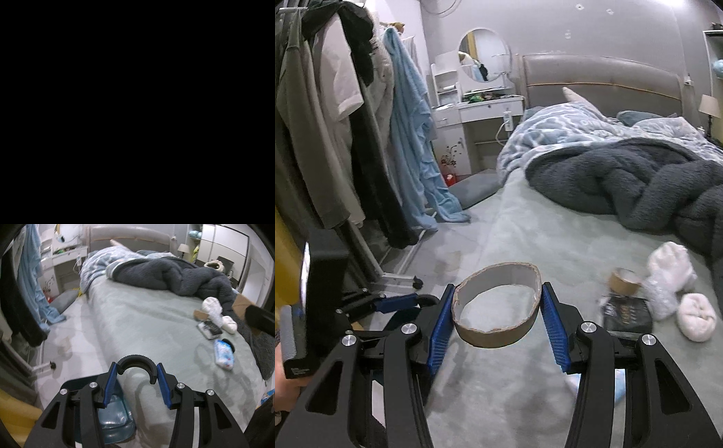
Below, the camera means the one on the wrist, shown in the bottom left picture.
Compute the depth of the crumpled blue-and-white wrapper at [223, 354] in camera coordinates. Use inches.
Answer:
6.8
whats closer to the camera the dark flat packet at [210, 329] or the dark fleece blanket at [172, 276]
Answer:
dark flat packet
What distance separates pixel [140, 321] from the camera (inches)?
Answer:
10.1
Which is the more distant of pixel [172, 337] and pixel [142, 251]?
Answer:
pixel [142, 251]
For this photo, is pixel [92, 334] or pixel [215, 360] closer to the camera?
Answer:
pixel [215, 360]
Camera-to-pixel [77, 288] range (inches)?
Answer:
49.2
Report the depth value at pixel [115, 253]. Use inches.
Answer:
26.6
